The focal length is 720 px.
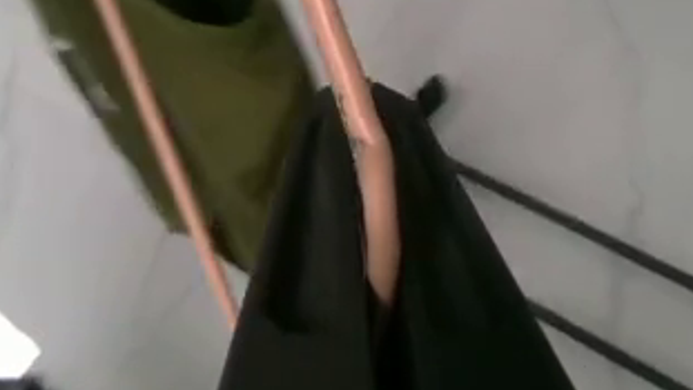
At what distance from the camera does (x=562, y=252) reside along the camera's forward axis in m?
1.107

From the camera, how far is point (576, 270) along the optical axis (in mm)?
1092

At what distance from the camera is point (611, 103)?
119.6 centimetres

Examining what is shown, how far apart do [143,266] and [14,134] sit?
43.3 cm

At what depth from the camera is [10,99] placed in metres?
1.422

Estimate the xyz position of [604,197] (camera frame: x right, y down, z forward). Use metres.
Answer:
(0.390, 0.001, 1.133)

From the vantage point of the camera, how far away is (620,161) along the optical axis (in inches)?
45.30

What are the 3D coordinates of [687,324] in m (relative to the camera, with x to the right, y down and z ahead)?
(0.461, 0.174, 1.033)

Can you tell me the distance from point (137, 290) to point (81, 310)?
3.85 inches

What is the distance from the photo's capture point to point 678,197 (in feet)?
3.648

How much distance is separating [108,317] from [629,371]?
2.568 feet

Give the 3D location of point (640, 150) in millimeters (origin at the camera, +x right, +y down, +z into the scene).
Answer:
(455, -71, 1154)

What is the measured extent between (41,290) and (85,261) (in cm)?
8.7

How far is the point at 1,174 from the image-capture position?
4.373 ft

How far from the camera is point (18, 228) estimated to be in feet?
4.172

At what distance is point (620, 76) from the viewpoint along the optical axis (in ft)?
3.981

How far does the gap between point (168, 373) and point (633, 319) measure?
68.3cm

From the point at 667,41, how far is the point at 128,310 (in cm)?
99.9
